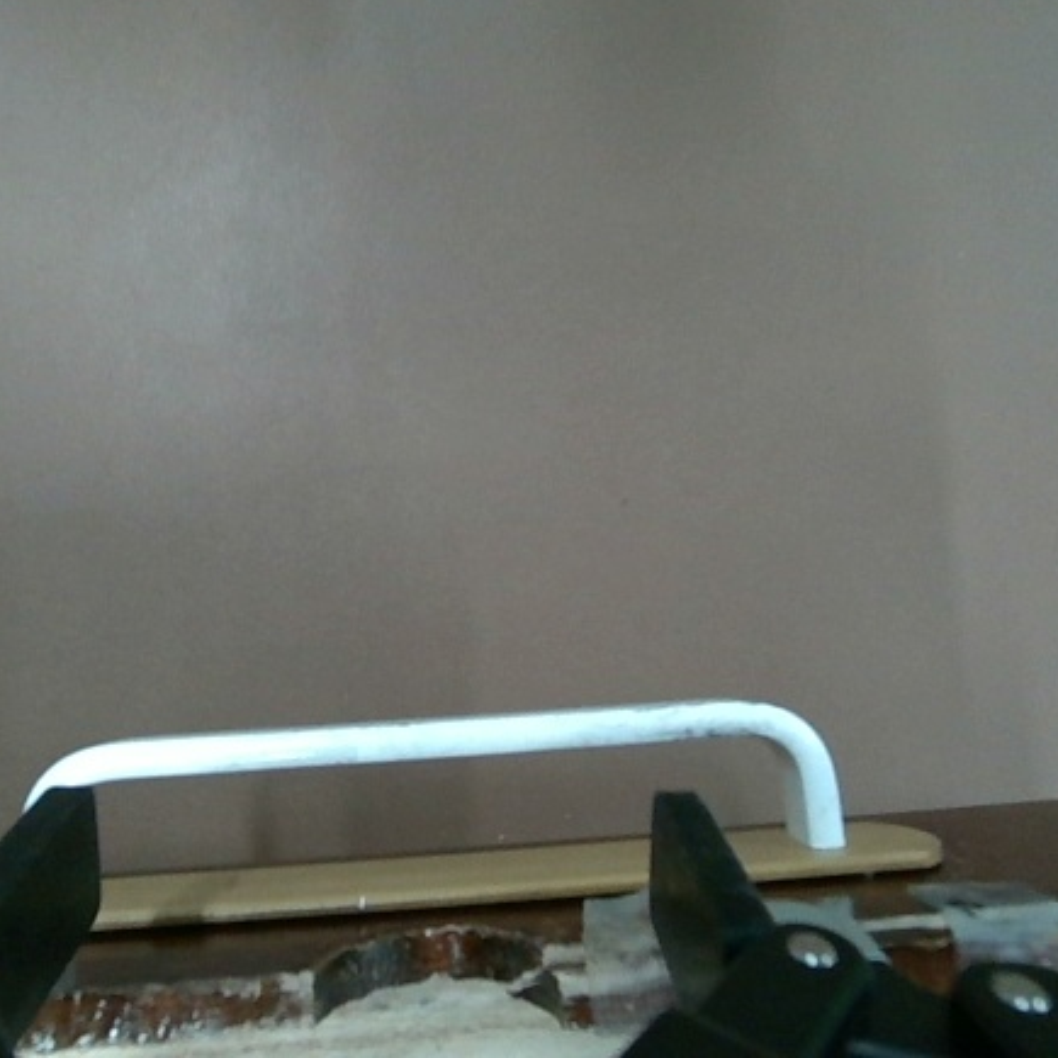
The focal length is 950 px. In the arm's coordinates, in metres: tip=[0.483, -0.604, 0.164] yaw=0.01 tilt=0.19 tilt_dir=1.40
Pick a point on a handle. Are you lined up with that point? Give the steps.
Handle: pixel (448, 738)
Where the gripper would land: (390, 709)
Gap right in the picture: about 0.016 m
Gap up in the picture: about 0.010 m, ignoring height (the point only appears below the landing spot because of the viewpoint)
Picture right, in the arm's axes = (cos(yaw), sin(yaw)) = (cos(0.01), sin(0.01)) = (1.000, 0.010)
Picture up, in the arm's axes = (-sin(yaw), cos(yaw)) = (-0.010, 1.000)
Move = gap right * picture right + gap up * picture up = 0.016 * (1.000, 0.010) + 0.010 * (-0.010, 1.000) = (0.016, 0.010) m
Goal = tip + move = (0.483, -0.604) + (0.016, 0.010) = (0.499, -0.594) m
Length of the move = sqrt(0.016^2 + 0.010^2) = 0.019 m
Lined up (within 0.02 m)? 0.019 < 0.02, so yes
